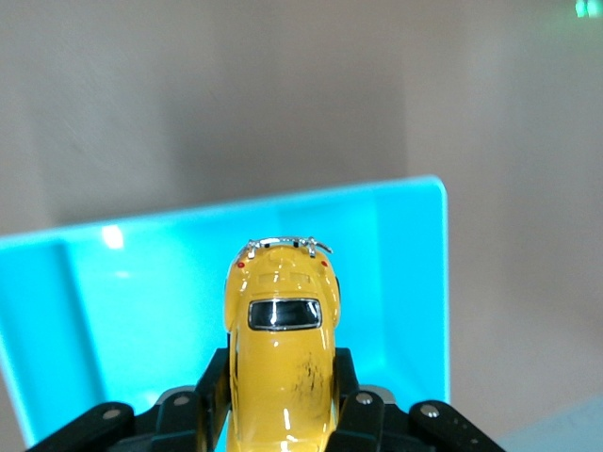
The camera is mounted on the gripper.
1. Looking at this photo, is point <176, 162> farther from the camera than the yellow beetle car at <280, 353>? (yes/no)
yes
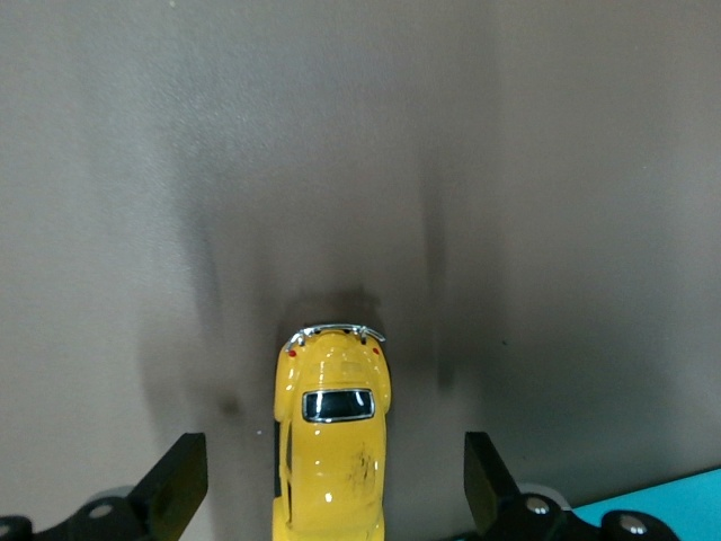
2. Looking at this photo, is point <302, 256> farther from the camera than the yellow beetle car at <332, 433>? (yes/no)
yes
